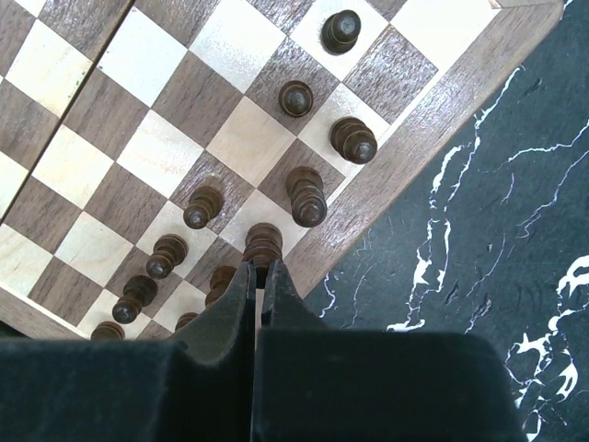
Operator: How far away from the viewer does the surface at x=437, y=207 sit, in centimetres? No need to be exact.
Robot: 22 centimetres
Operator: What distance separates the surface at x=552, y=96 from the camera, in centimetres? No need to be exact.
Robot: 20 centimetres
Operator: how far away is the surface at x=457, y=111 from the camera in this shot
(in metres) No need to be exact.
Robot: 0.18 metres
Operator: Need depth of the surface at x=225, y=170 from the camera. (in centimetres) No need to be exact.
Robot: 19 centimetres
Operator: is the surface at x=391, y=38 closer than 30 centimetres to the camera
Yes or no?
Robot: yes
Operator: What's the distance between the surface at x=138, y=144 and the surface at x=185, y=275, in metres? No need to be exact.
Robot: 0.07 metres
